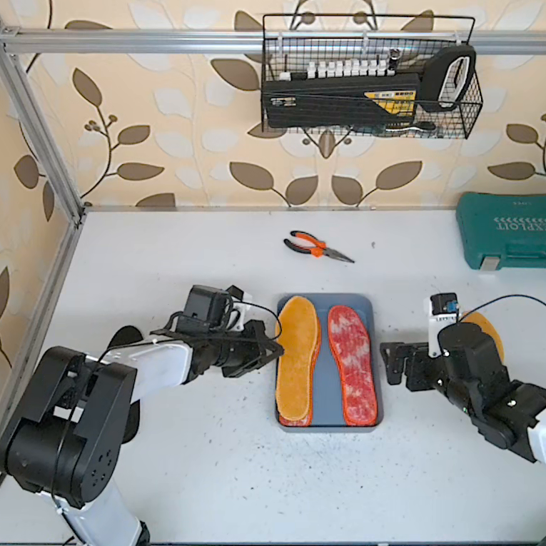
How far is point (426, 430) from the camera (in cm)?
90.3
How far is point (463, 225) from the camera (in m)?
1.157
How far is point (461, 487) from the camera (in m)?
0.847
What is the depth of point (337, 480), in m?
0.848
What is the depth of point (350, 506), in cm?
82.3
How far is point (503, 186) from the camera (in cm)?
120.7
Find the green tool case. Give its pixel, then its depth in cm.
(497, 230), 113.4 cm
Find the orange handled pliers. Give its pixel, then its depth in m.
(317, 248), 1.144 m
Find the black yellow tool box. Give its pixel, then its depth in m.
(291, 100), 0.840 m
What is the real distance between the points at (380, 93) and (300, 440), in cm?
58.2
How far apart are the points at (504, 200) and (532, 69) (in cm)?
29.7
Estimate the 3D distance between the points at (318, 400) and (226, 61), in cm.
64.9
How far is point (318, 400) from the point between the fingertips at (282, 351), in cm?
11.2
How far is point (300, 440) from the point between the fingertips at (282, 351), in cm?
15.4
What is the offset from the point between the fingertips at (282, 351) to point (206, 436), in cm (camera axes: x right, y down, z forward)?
-12.9, 13.8, -4.0
